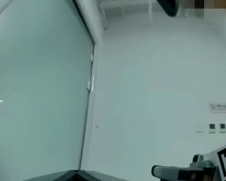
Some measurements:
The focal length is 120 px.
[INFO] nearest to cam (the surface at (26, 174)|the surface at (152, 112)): surface at (26, 174)
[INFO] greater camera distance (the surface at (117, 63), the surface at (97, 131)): surface at (117, 63)
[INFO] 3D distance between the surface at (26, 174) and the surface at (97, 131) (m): 0.81
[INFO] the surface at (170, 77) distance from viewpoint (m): 1.37
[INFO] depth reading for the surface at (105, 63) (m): 1.57
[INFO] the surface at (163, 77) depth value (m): 1.38
